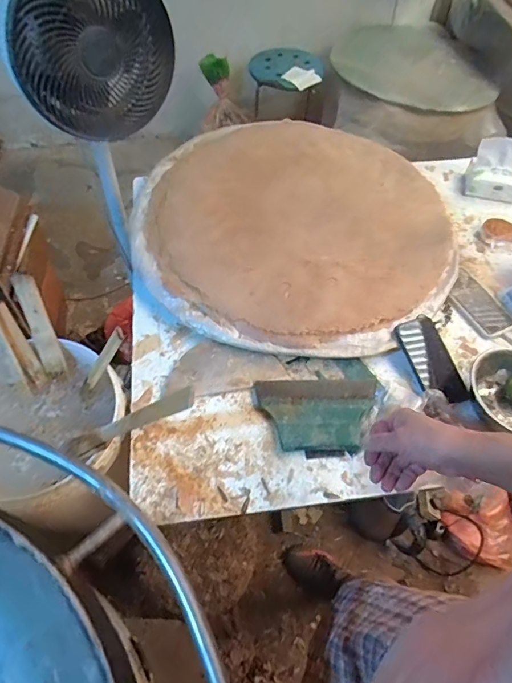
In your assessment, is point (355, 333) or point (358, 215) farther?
point (358, 215)

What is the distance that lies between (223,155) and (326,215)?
0.29 meters

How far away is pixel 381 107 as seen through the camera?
1.74 m

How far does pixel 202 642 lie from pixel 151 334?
1.691ft

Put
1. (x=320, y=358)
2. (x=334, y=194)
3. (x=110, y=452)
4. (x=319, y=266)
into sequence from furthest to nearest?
(x=334, y=194)
(x=319, y=266)
(x=320, y=358)
(x=110, y=452)

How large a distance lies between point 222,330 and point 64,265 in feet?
4.28

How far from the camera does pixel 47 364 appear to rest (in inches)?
31.06

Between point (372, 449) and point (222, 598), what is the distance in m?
0.63

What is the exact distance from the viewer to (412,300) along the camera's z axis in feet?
2.72

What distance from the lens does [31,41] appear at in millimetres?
704

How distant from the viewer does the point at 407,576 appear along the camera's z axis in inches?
48.18

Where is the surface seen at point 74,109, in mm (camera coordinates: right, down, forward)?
(-326, -417, 798)

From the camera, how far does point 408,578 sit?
4.002ft

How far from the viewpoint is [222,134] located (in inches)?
42.67

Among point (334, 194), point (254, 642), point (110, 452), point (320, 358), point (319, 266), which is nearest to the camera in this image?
point (110, 452)

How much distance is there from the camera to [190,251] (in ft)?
2.80

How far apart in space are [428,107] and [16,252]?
1.50 metres

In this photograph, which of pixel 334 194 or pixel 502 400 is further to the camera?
pixel 334 194

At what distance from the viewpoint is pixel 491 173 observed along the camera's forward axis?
1032mm

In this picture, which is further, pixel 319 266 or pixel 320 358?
pixel 319 266

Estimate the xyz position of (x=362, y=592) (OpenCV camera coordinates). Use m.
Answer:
(0.178, 0.417, 0.740)

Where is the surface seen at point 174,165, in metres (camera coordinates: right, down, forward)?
(-0.192, -0.414, 1.045)

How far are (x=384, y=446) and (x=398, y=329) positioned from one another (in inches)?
13.22
